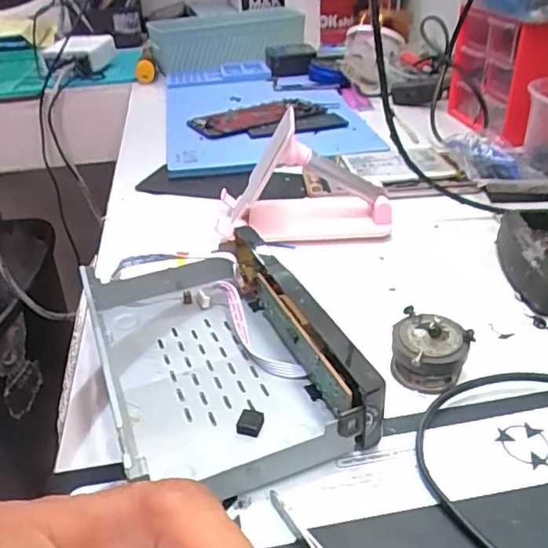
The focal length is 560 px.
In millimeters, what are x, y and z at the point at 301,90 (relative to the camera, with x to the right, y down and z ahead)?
(39, -255, 774)

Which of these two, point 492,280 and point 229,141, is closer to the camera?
point 492,280

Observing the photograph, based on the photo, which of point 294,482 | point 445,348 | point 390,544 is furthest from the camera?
point 445,348

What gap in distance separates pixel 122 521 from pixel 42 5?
3.848ft

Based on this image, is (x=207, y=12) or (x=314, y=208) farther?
(x=207, y=12)

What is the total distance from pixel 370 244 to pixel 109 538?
319mm

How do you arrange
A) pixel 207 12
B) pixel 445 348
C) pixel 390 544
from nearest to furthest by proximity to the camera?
1. pixel 390 544
2. pixel 445 348
3. pixel 207 12

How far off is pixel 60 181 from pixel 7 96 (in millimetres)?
155

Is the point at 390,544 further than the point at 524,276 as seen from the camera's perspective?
No

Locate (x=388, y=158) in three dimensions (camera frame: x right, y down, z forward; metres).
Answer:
(0.107, -0.108, 0.521)

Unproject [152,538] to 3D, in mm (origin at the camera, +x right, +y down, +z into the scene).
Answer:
(-28, 62, 130)

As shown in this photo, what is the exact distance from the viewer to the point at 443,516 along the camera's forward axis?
22.7 cm

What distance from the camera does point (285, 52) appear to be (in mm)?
843

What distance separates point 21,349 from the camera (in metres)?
0.931

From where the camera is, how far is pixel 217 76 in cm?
85.3

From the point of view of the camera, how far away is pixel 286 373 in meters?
0.291

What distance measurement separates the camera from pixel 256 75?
834 mm

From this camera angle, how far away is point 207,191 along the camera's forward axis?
491 mm

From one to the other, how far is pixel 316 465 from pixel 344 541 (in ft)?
0.114

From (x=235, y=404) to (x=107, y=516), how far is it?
137 mm

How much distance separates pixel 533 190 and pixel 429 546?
0.361 m

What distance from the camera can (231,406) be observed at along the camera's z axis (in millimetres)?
274

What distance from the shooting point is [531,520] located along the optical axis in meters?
0.224
